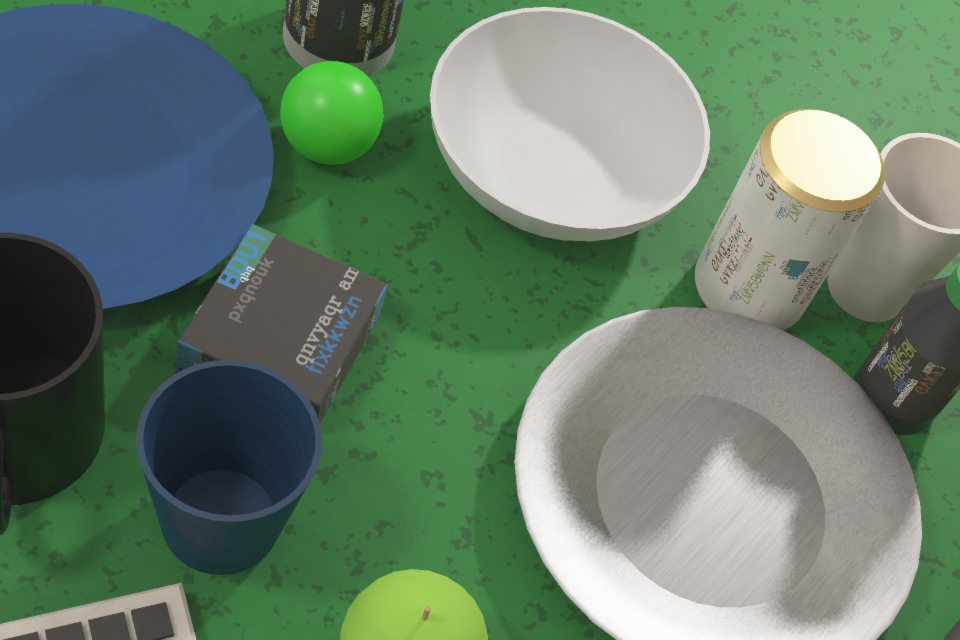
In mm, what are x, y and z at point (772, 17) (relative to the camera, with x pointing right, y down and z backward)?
(189, -195, -1034)

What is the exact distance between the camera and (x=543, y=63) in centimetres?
94.6

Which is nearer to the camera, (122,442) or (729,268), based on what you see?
(122,442)

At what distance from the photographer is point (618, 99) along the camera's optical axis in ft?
3.106

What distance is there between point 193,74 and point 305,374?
0.211m

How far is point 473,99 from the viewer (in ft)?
3.038

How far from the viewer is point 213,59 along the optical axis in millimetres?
899

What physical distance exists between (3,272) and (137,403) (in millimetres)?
99

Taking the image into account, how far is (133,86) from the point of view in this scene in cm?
89.8

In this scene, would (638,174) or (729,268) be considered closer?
(729,268)

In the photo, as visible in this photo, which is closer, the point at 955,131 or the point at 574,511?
the point at 574,511

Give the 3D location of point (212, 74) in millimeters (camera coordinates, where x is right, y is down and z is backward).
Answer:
(-150, -138, -897)

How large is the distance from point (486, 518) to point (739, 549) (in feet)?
0.426

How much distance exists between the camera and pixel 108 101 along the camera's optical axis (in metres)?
0.892

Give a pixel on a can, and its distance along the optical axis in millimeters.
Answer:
[789, 217], 804 millimeters

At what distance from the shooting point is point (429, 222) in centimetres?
89.2

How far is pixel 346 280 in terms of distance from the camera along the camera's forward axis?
825mm

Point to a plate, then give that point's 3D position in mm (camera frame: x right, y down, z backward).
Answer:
(716, 484), at (122, 85, -828)

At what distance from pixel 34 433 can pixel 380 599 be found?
0.555 feet
